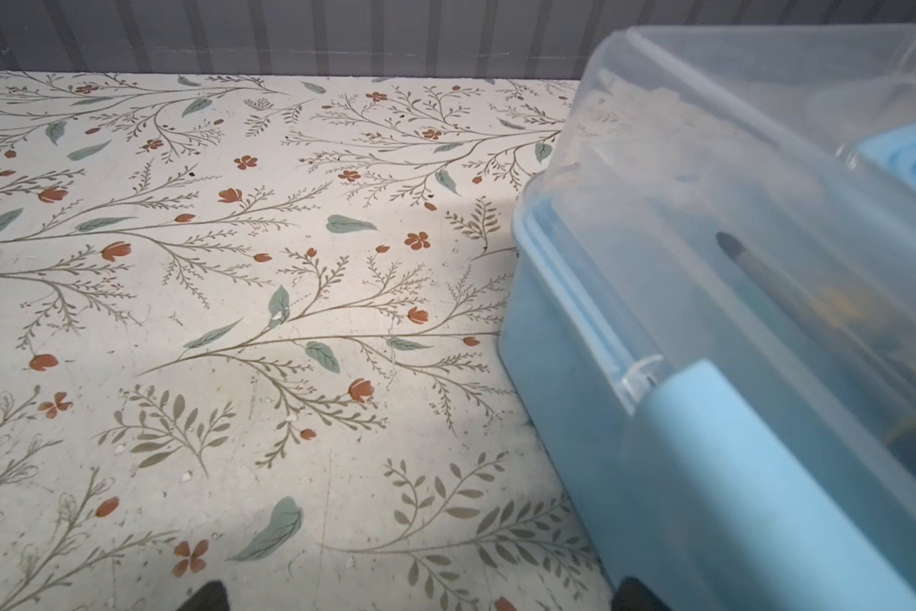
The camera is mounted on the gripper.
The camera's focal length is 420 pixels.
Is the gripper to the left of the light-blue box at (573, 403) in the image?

Yes.

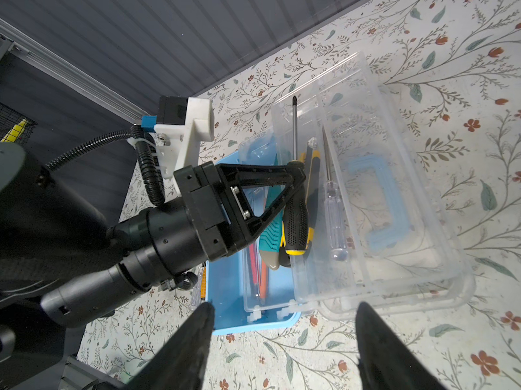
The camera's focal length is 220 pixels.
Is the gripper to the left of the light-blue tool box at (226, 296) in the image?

No.

